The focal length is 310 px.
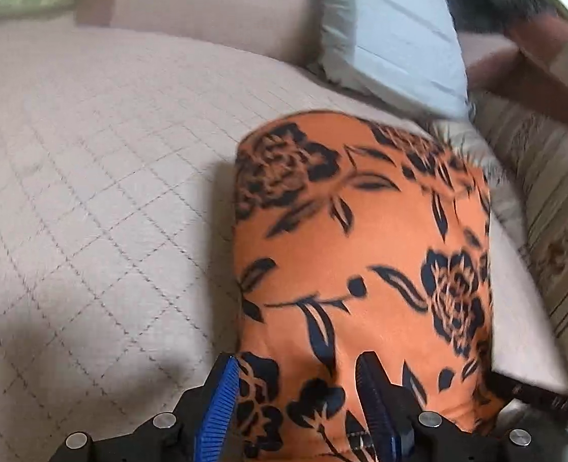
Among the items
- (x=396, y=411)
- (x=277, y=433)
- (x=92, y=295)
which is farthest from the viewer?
(x=92, y=295)

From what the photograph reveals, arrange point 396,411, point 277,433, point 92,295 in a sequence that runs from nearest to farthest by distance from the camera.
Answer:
point 396,411 < point 277,433 < point 92,295

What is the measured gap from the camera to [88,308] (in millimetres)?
166

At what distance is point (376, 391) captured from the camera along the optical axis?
3.32 inches

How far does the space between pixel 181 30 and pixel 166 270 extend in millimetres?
412

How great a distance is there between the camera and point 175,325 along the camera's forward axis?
187mm

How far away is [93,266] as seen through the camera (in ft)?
0.602

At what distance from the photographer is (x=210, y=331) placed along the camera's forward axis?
0.195 metres

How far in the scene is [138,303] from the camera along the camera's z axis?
0.604ft

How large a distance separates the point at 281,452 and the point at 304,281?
87mm

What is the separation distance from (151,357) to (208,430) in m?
0.115

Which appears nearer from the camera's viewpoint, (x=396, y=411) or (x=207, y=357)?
(x=396, y=411)

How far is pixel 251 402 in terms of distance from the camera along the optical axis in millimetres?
135

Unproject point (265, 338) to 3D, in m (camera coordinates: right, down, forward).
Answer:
(-0.009, 0.051, 0.144)

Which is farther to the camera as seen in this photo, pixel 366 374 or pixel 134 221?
pixel 134 221

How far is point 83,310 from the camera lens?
164 mm

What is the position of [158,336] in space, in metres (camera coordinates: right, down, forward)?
(-0.080, 0.064, 0.177)

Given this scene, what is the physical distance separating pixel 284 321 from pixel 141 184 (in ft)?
0.563

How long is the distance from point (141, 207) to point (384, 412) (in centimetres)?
21.9

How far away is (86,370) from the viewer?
14.4 centimetres

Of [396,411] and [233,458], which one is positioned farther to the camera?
[233,458]

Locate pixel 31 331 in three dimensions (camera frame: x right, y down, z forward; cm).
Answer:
(-15.7, 5.6, 13.9)
